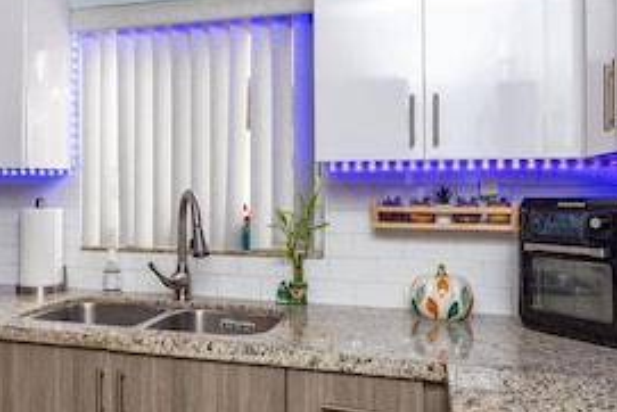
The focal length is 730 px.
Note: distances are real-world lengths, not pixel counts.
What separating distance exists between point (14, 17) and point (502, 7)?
1567 mm

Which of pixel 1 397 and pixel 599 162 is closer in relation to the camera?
pixel 1 397

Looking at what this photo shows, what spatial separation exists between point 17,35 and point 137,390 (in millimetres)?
1350

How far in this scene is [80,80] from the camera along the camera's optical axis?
278cm

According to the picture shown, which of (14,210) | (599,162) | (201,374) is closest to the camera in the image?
(201,374)

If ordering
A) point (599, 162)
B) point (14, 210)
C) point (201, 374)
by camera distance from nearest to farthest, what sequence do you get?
point (201, 374) → point (599, 162) → point (14, 210)

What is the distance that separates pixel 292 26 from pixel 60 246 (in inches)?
47.1

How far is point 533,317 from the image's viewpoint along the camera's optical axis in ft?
7.47

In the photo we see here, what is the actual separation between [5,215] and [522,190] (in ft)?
6.34

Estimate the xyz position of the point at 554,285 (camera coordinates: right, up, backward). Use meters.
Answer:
(0.66, -0.23, -2.22)

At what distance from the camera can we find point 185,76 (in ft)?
8.96

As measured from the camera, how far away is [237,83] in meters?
2.70

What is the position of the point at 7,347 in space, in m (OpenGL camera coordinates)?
(-0.88, -0.41, -1.99)

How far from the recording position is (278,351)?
1.84 meters

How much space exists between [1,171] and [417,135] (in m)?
1.59

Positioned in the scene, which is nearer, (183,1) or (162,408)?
(162,408)

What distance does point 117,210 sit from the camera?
280 centimetres

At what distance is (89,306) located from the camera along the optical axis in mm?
2478

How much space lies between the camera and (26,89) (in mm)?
2455

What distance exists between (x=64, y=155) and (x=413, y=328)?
56.0 inches

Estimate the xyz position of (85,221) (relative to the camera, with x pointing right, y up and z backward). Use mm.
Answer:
(-889, -61, -2791)

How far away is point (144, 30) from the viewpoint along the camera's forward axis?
2754 mm

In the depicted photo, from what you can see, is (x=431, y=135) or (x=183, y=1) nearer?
(x=431, y=135)
